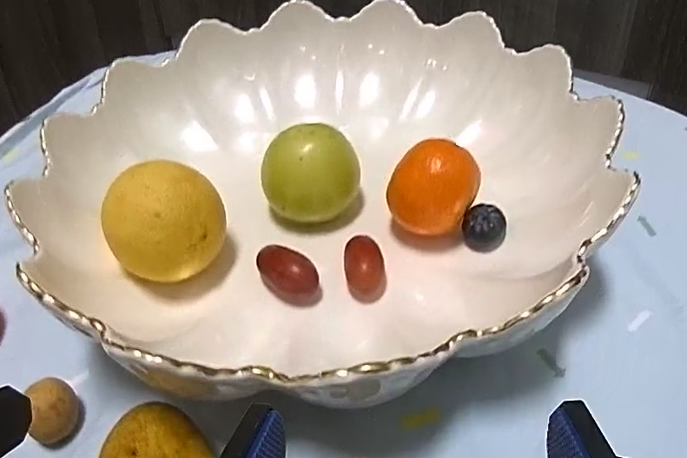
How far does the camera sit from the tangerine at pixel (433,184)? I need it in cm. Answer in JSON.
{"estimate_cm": 23}

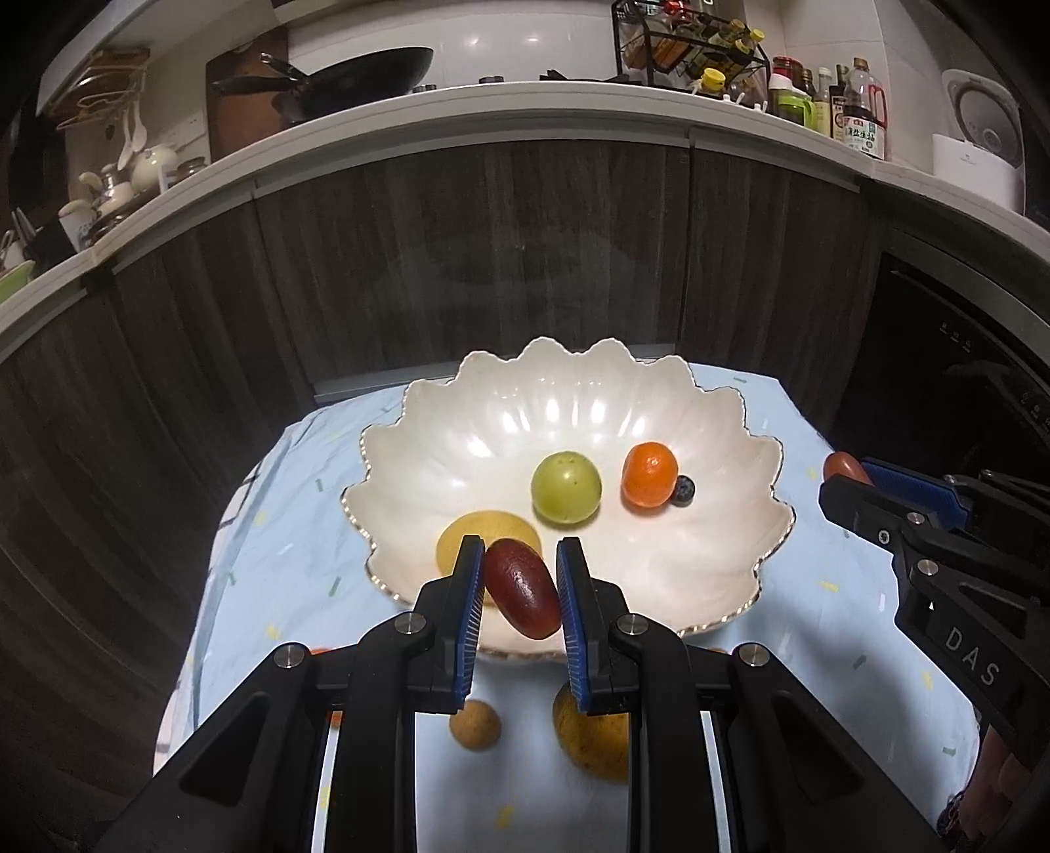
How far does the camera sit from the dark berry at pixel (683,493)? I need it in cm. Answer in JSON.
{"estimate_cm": 27}

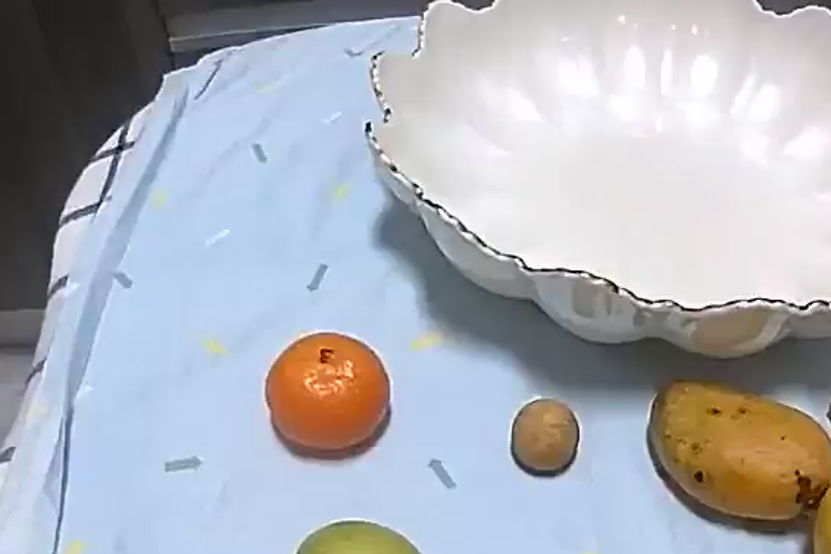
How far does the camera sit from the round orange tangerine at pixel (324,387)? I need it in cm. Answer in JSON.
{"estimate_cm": 33}

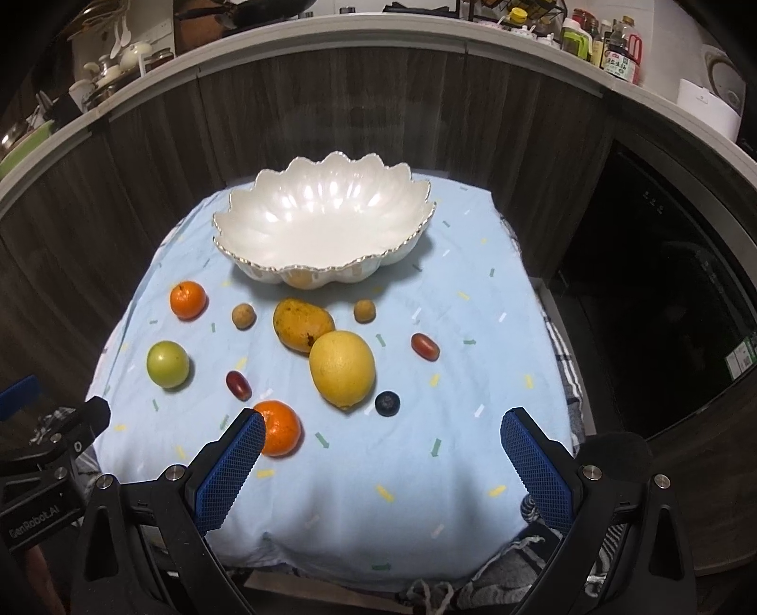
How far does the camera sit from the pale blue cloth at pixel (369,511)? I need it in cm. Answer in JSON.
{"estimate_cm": 19}

